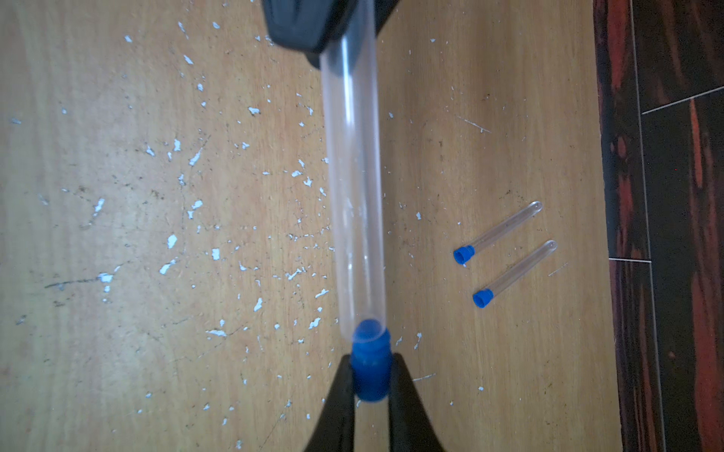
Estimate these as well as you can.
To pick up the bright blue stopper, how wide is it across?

1.4 cm.

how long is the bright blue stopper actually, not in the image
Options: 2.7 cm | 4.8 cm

2.7 cm

